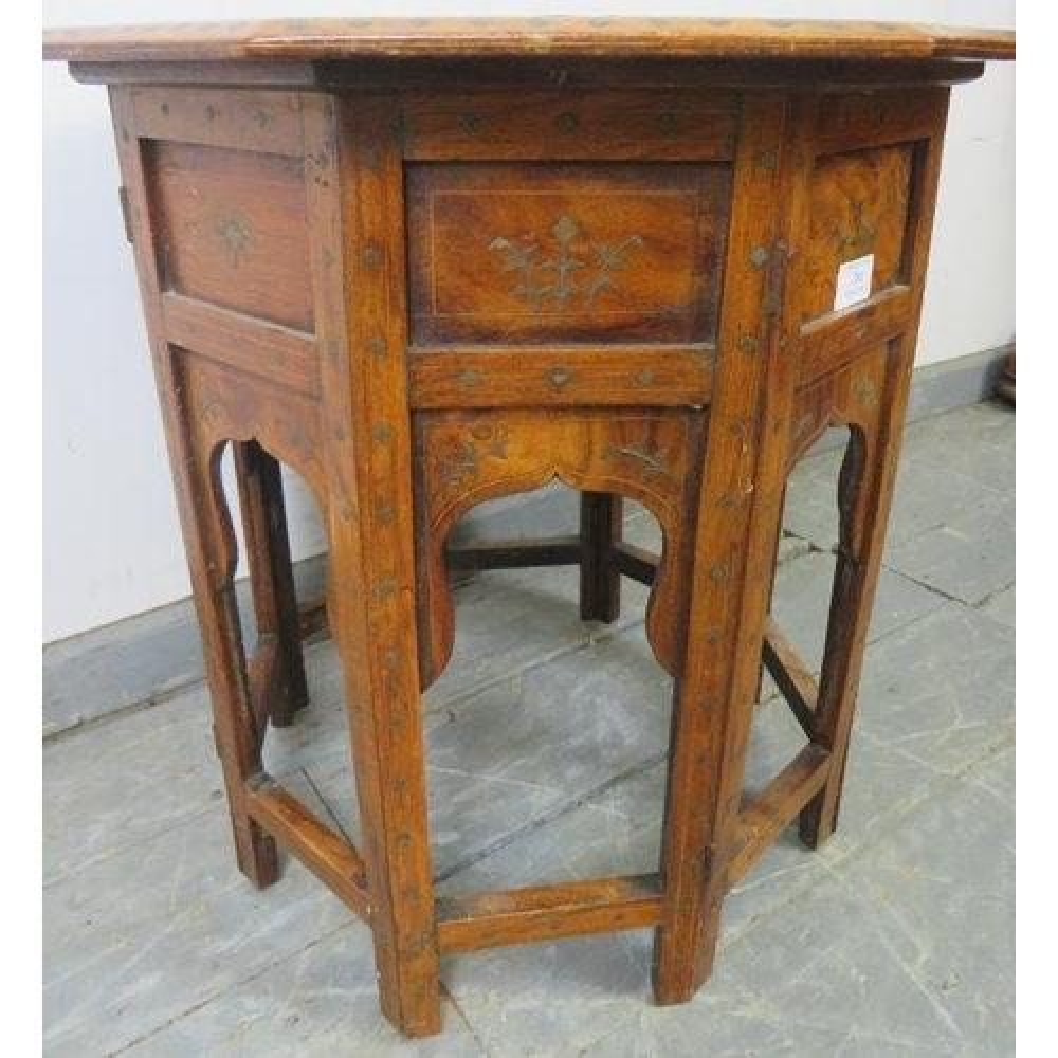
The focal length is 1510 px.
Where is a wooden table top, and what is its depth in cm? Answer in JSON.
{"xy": [511, 43], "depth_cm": 80.2}
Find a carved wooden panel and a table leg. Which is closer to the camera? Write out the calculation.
Carved wooden panel: pixel (570, 125), depth ≈ 87.4 cm
Table leg: pixel (851, 587), depth ≈ 121.5 cm
Comparison: 87.4 < 121.5
Closer: carved wooden panel
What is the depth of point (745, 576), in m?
1.013
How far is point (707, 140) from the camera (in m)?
0.885
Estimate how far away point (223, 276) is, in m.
0.990
